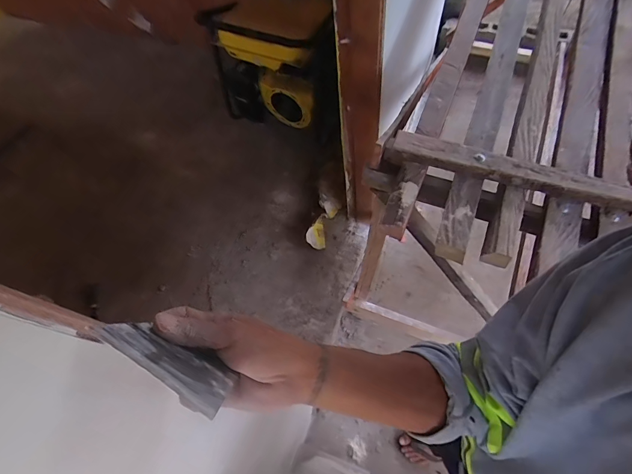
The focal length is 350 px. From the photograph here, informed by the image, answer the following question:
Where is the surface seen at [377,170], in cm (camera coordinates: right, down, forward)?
(12.8, -13.7, 72.5)

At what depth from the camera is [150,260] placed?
1742 millimetres

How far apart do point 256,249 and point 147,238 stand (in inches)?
25.20

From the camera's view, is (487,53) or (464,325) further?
(487,53)

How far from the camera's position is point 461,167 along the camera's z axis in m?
0.639

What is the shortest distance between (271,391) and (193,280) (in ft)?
4.554

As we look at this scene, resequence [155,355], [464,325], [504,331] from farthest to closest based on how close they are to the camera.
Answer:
1. [464,325]
2. [504,331]
3. [155,355]

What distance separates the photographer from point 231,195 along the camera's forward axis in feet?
5.819

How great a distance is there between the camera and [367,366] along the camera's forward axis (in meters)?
0.343

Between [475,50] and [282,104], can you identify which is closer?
[282,104]

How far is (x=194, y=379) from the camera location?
24.4cm

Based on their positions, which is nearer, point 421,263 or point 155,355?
point 155,355

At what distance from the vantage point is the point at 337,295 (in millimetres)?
1503

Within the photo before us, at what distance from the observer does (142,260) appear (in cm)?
175.3

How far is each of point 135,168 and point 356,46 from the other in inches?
75.02

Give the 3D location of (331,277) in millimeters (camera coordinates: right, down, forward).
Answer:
(66, 176, 1540)

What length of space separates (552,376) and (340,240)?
136.1cm

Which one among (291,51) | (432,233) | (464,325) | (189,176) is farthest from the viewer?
(189,176)

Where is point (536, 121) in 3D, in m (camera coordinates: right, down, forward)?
(0.439, -0.230, 0.699)

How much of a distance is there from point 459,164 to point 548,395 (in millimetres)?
453

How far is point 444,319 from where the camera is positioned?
1.479 metres

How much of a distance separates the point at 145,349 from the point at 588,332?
29.9 cm

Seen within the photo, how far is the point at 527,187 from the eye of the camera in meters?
0.630
